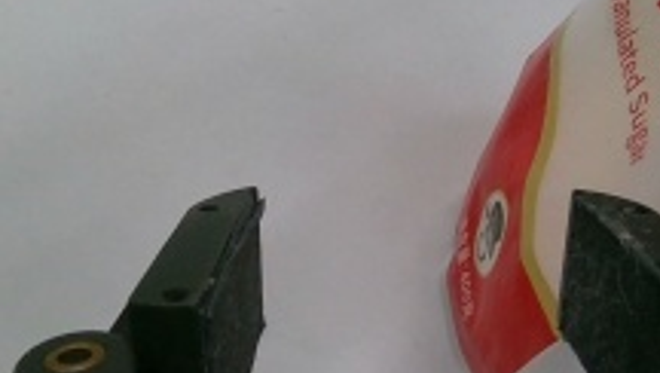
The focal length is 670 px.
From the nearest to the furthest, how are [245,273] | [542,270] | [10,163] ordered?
[245,273] → [542,270] → [10,163]

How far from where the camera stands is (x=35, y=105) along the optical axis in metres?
0.22

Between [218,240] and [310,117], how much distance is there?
0.477 feet

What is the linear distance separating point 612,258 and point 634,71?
0.07 metres

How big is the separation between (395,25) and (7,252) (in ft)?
0.54

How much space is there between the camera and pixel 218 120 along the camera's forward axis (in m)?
0.23

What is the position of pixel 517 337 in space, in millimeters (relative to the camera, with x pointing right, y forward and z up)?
(44, 153, -36)

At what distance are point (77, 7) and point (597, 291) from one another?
8.32 inches

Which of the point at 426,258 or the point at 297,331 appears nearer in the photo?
the point at 297,331

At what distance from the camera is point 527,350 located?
146 mm

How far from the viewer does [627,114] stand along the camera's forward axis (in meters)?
0.14

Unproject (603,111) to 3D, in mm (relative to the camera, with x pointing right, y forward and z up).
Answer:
(61, 148, 17)

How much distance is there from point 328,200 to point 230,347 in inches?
5.16

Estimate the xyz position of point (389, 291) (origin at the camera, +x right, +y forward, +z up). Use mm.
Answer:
(18, 200, -32)

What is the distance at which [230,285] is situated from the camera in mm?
87

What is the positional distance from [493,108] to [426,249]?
0.233ft

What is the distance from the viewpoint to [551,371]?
14.5cm

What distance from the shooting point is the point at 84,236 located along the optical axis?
0.19 metres

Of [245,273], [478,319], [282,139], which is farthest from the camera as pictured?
[282,139]

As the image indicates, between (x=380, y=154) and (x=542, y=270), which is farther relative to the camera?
(x=380, y=154)

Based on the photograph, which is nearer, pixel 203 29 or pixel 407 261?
pixel 407 261

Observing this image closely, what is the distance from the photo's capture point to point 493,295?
168 millimetres

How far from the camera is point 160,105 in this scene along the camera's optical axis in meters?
0.22
